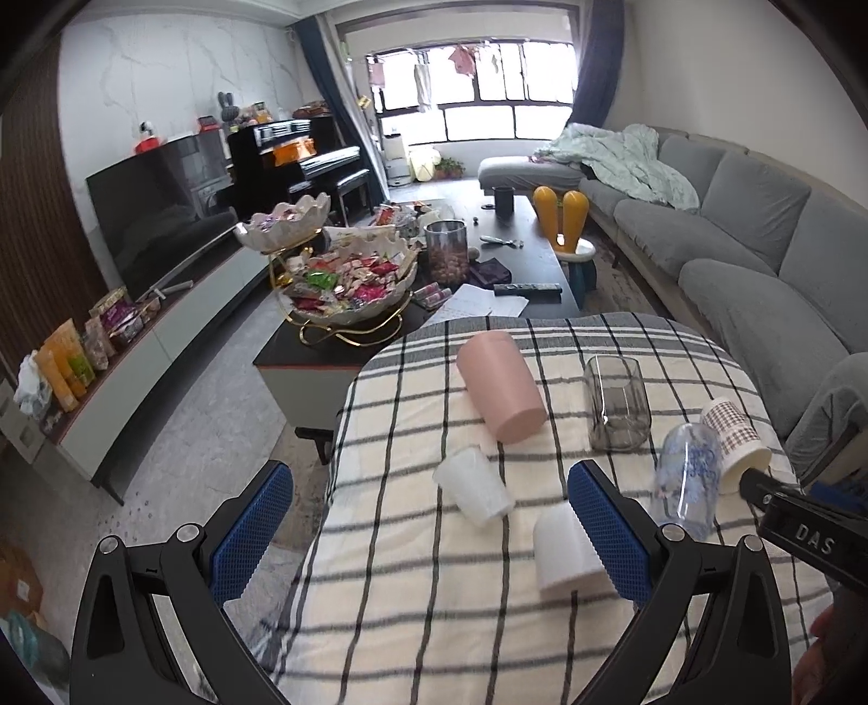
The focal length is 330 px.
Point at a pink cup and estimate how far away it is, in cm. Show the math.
Position in the image: (502, 388)
Edge pixels: (475, 335), (526, 437)
Apparent size = √((526 − 475)² + (437 − 335)²) = 114 px
Physical size ≈ 12.1 cm
Depth = focal length × physical size ÷ apparent size = 330 × 12.1 ÷ 114 = 35.0 cm
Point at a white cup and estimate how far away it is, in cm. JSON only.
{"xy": [465, 475], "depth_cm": 26.9}
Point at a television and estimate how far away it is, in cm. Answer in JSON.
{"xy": [182, 179], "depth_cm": 129.8}
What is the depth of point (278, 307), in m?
1.736
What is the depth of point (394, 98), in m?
3.309
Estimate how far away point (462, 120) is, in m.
3.547
